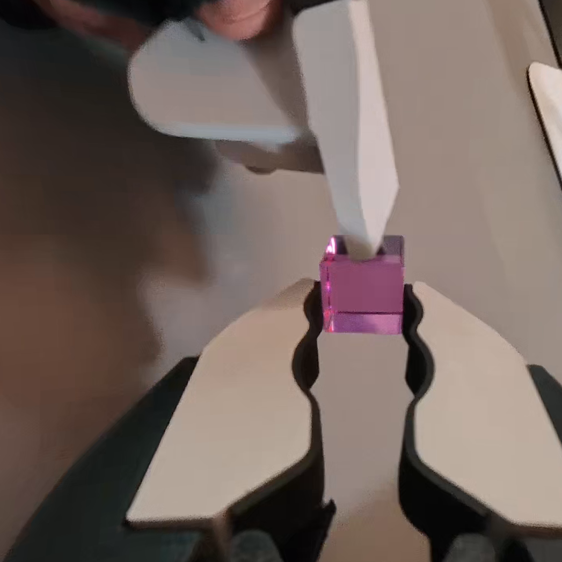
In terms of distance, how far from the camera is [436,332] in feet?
0.324

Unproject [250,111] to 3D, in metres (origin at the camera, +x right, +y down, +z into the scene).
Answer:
(-0.005, -0.038, 0.105)

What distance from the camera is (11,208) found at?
0.156 meters

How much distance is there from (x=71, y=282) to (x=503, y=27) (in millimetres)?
444

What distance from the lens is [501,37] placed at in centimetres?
38.8

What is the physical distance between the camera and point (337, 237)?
0.133 metres

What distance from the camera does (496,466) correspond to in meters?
0.065

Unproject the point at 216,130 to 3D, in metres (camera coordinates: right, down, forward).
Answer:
(-0.013, -0.035, 0.109)

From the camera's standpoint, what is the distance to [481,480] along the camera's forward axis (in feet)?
0.206

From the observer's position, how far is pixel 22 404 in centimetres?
14.2

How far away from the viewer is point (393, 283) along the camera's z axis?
0.119 meters

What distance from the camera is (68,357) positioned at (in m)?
0.151

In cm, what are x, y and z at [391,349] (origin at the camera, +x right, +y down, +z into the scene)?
(6.1, 3.7, 22.0)

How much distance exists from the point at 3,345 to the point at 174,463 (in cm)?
9.4
